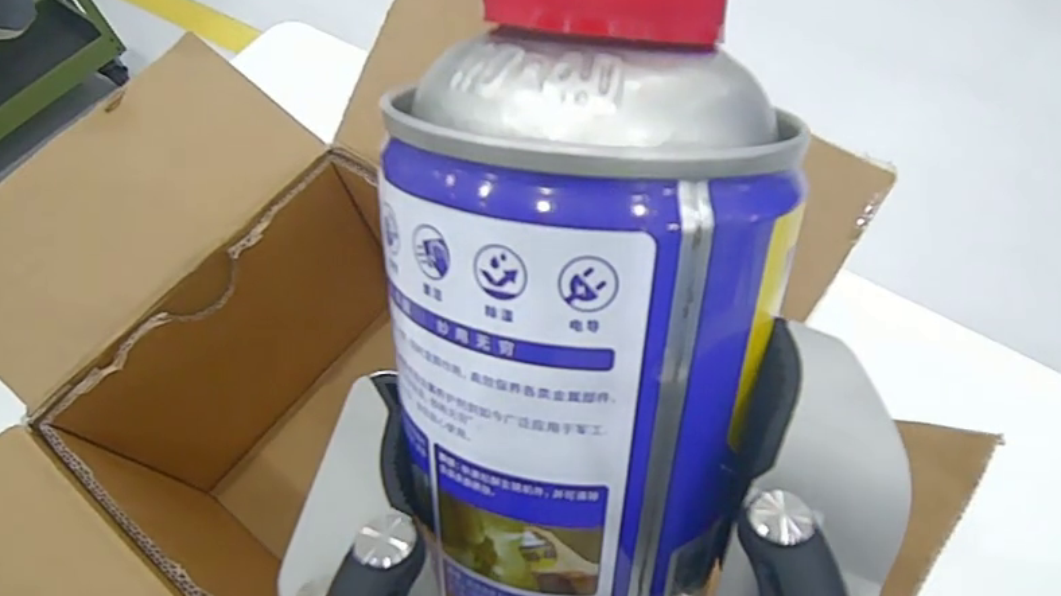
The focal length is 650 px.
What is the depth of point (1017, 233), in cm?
125.5
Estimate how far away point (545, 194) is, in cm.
7.5
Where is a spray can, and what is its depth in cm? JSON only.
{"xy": [590, 190], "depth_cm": 7.5}
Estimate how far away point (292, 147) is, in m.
0.395
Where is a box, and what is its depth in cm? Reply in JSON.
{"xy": [170, 284], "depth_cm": 36.7}
